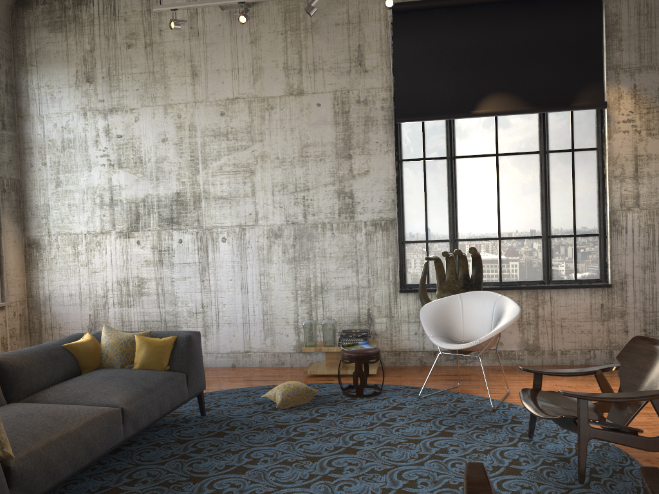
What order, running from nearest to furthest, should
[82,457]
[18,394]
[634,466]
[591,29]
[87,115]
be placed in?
[82,457] < [634,466] < [18,394] < [591,29] < [87,115]

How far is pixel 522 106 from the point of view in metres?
6.85

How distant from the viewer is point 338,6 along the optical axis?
7.17 metres

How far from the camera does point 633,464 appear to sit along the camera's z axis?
3.86 meters

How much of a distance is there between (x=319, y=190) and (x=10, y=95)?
14.7ft

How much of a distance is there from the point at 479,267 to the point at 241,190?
3169 mm

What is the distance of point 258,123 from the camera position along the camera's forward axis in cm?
739

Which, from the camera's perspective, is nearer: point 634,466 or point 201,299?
point 634,466

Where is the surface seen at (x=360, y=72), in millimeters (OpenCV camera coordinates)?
(392, -2426, 7164)

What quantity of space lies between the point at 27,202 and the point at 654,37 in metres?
8.27

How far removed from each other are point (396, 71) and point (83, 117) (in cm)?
425

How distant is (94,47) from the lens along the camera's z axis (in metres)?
7.68

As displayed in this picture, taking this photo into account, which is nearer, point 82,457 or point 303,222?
point 82,457

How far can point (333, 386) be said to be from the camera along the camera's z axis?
20.7 ft

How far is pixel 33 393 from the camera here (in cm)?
428

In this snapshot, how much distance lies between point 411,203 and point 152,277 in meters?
3.59

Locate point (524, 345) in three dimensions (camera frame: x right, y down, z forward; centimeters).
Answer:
(240, 99, 700)

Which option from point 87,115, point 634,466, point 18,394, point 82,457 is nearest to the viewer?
point 82,457

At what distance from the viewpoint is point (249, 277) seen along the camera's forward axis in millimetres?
7487

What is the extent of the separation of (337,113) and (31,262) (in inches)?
185

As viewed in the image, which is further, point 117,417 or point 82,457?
point 117,417

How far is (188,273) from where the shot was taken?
761 cm

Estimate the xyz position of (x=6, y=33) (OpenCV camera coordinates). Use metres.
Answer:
(-4.39, -3.15, 7.76)
